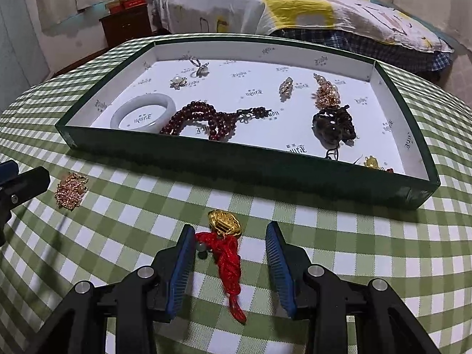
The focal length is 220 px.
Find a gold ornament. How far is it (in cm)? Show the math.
Pixel: (224, 221)
Edge pixels: (209, 223), (239, 223)
Size in pixels = 239 - 209 = 30 px
Physical size ≈ 1.8 cm
Depth = focal length × physical size / size in pixels = 220 × 1.8 / 30 = 13.2 cm
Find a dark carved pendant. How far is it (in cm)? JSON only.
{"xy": [333, 127], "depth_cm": 16.5}
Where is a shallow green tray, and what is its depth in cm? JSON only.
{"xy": [246, 164], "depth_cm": 13.6}
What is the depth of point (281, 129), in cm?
18.4
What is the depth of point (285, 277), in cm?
7.8
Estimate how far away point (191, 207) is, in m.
0.143
